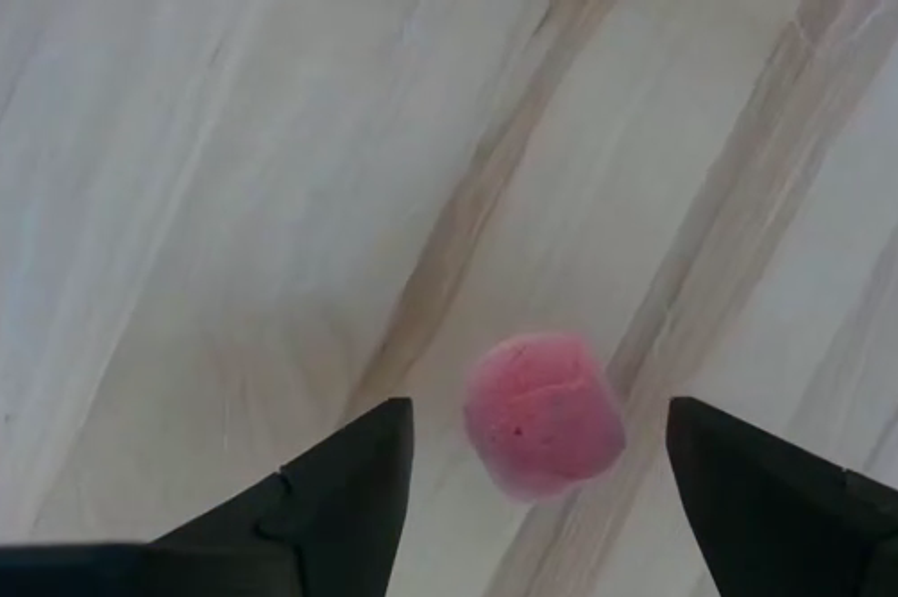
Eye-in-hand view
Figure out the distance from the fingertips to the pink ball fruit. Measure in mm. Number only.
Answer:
4
